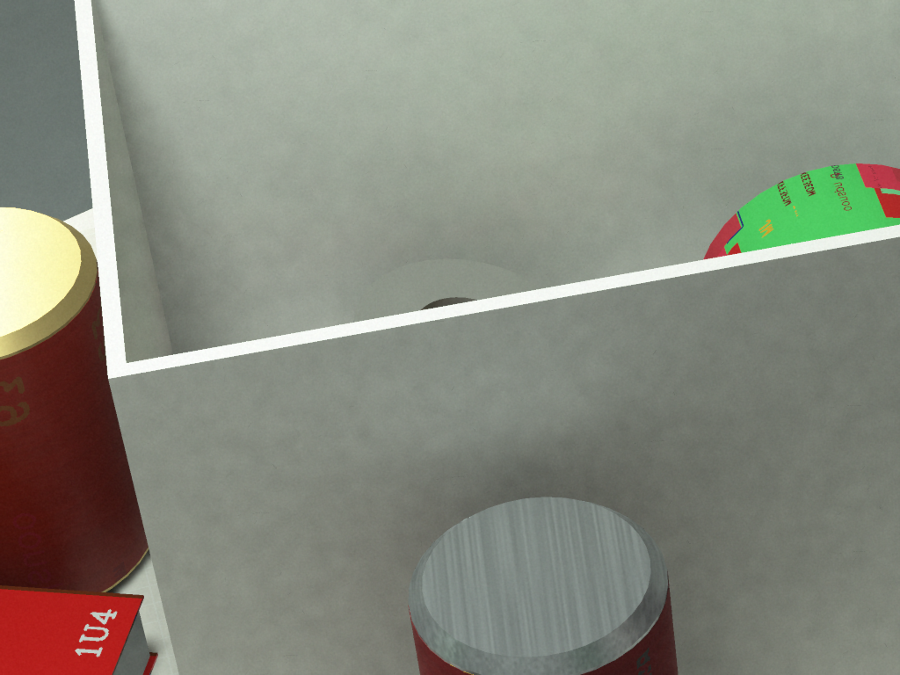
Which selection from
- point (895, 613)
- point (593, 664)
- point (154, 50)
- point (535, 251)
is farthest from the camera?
point (535, 251)

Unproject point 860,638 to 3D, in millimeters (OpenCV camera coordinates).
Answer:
(116, 85, 910)

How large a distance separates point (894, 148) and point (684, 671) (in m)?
0.225

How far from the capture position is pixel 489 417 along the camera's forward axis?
0.841 metres

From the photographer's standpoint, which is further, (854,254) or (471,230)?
(471,230)

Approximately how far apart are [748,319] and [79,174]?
1845 mm

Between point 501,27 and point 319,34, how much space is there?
0.057 meters

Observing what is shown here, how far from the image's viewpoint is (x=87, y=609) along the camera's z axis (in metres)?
0.962

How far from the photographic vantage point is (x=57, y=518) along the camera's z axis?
3.192 feet

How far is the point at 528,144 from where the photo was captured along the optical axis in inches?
40.53

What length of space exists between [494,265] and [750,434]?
0.578ft

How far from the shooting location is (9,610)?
0.966 m

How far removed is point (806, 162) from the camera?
3.442 ft

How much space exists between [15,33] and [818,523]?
2.011 meters

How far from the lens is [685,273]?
82.1 centimetres

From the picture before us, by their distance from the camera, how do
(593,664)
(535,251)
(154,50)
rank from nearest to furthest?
(593,664) < (154,50) < (535,251)

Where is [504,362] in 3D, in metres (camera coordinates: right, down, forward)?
(0.014, 0.006, 0.830)

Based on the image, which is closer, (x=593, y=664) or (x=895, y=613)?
(x=593, y=664)

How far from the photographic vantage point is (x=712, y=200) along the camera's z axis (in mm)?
1054

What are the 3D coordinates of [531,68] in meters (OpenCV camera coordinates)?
(0.026, -0.084, 1.012)

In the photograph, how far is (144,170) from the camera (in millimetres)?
1015

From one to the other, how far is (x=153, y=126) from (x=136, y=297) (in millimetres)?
105

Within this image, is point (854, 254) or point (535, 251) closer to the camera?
point (854, 254)
